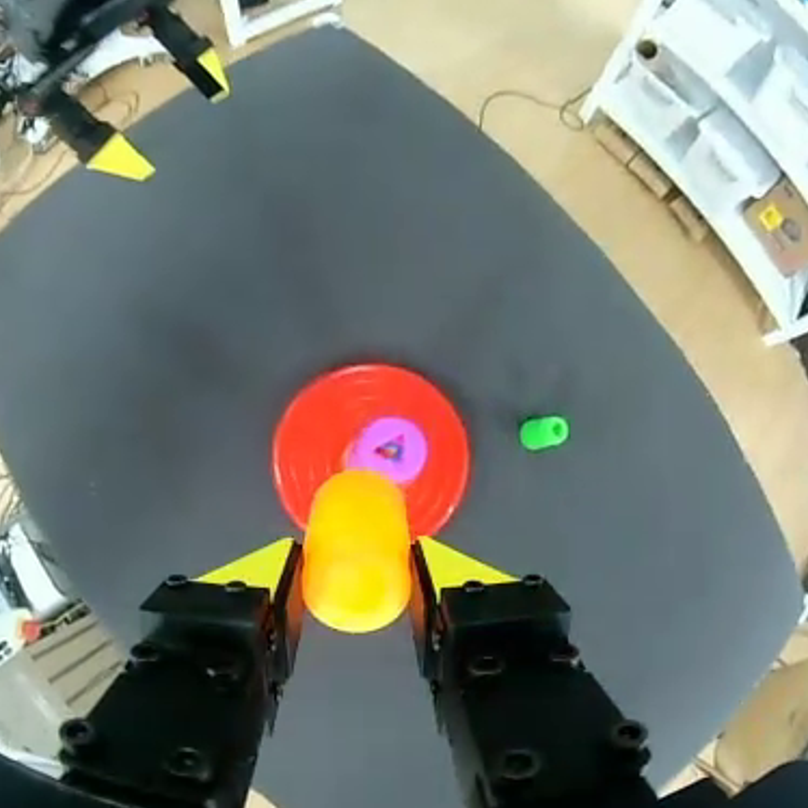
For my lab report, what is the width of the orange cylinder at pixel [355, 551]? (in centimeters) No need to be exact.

around 3 cm

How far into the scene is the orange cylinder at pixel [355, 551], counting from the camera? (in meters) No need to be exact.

around 0.10 m

